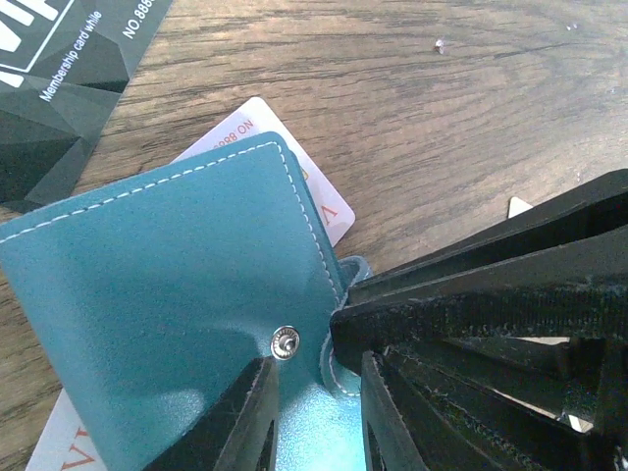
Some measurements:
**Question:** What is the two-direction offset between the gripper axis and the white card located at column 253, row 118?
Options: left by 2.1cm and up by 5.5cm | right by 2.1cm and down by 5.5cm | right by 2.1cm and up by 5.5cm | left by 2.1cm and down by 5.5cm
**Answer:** left by 2.1cm and up by 5.5cm

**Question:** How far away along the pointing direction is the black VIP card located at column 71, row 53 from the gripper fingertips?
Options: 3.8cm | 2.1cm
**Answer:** 3.8cm

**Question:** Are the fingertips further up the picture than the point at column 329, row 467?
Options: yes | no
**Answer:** yes

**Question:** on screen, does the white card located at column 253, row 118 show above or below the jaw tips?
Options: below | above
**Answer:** above

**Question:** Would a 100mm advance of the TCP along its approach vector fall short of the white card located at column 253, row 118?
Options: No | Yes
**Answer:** No

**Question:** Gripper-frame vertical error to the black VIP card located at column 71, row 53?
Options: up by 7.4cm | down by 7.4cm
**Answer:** up by 7.4cm

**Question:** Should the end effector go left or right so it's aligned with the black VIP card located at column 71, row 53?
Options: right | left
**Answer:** left

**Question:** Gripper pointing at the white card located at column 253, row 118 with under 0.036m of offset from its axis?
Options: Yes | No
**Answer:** No

